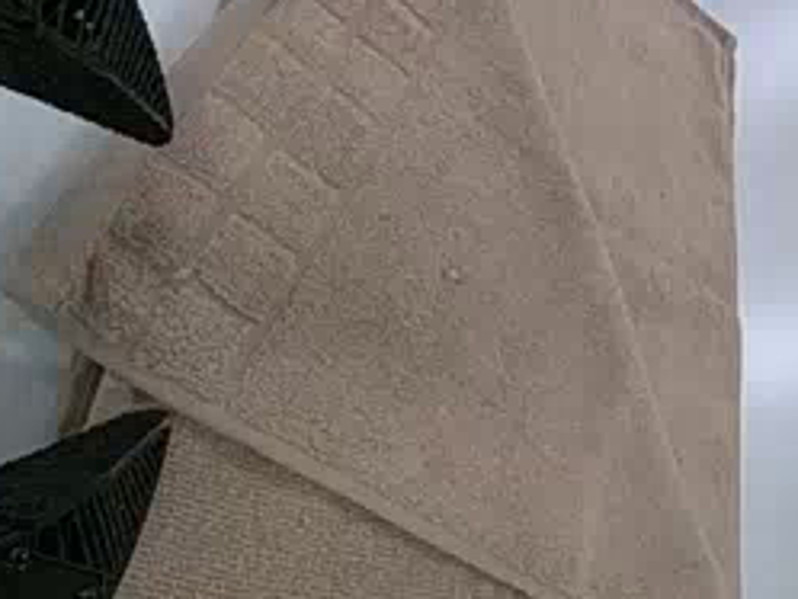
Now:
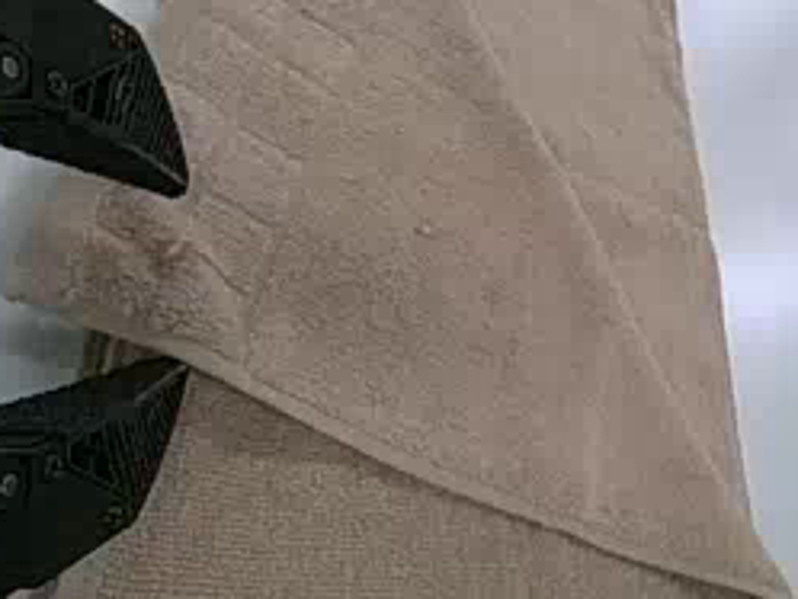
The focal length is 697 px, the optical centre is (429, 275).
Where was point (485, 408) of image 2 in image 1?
[487, 466]
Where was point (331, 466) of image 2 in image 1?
[322, 509]
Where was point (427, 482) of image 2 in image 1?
[418, 537]
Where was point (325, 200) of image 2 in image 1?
[355, 232]
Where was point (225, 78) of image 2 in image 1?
[273, 95]
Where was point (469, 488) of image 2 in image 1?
[459, 548]
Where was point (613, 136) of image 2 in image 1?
[654, 197]
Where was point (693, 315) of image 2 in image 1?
[710, 392]
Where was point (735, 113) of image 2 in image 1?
[778, 188]
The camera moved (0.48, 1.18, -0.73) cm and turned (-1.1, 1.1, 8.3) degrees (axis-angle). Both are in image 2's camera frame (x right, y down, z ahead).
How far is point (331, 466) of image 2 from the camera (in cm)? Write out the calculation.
In image 1: (322, 509)
Lens distortion: small
Without the rotation = (322, 509) rotated by (1.1, -1.1, -8.3) degrees = (343, 509)
Parallax in y = 509 − 466 = 43 px
Pixels from centre = 509 − 275 = 234 px
Depth = (focal length × move down − pixels from centre × move ahead) ÷ parallax = (697 × 1.18 − 234 × (-0.73)) ÷ 43 = (822.46 − (-170.82)) ÷ 43 = 993.28 ÷ 43 = 23.1 cm
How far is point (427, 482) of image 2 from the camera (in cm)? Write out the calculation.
In image 1: (418, 537)
Lens distortion: small
Without the rotation = (418, 537) rotated by (1.1, -1.1, -8.3) degrees = (441, 522)
Parallax in y = 522 − 482 = 40 px
Pixels from centre = 522 − 275 = 247 px
Depth = (focal length × move down − pixels from centre × move ahead) ÷ parallax = (697 × 1.18 − 247 × (-0.73)) ÷ 40 = (822.46 − (-180.31)) ÷ 40 = 1002.77 ÷ 40 = 25.1 cm
